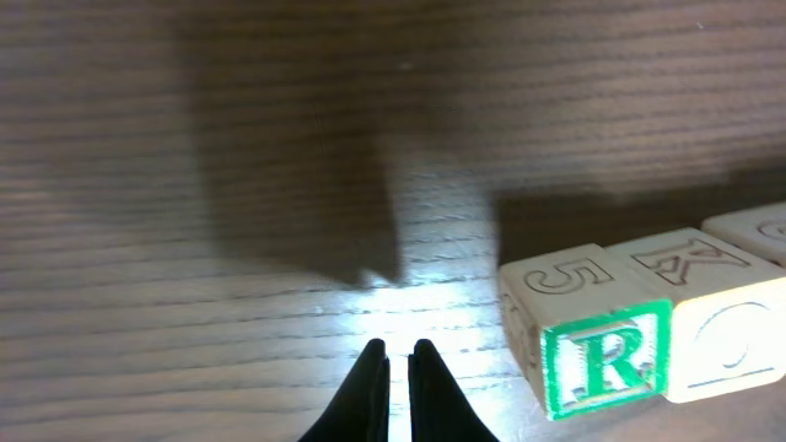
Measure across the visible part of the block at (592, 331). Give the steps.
Actual span ≈ 3.8 cm
Edges: (572, 249), (610, 405)
Apparent span = √((610 − 572)² + (405 − 249)²) = 161 px
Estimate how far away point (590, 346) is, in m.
0.085
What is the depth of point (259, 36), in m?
0.086
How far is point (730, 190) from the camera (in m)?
0.109
